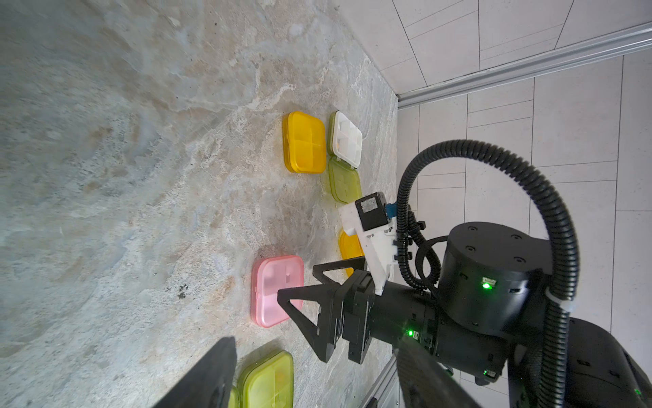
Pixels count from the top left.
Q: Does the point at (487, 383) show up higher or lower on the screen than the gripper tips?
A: Lower
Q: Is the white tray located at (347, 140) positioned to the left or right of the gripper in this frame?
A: Right
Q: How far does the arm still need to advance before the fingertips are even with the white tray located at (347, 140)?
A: 337mm
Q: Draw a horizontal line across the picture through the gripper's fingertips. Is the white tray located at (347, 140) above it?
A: Yes
